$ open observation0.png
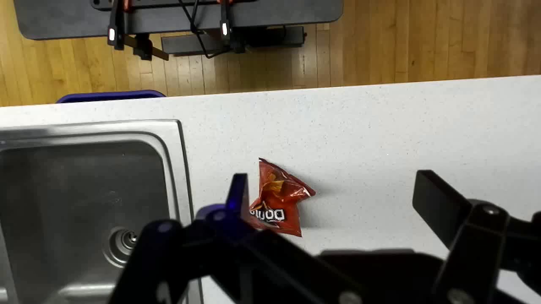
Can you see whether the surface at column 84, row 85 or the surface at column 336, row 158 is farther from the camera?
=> The surface at column 84, row 85
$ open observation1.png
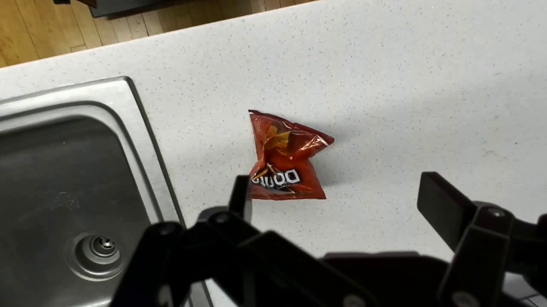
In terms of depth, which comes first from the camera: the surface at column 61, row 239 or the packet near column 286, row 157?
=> The packet near column 286, row 157
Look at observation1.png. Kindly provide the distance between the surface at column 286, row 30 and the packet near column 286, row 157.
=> Around 179 mm
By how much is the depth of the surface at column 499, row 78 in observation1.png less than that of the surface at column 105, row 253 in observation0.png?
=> 281 mm
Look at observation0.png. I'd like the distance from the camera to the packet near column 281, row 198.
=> Around 557 mm
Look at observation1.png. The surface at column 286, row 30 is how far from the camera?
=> Around 441 mm
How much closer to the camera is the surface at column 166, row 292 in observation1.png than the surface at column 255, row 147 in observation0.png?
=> 516 mm
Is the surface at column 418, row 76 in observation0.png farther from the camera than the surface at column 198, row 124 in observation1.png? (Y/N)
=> Y
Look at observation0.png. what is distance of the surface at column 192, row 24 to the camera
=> Around 559 mm
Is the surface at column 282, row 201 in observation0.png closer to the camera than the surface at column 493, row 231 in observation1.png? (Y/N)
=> N
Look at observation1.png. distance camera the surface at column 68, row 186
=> Around 580 mm
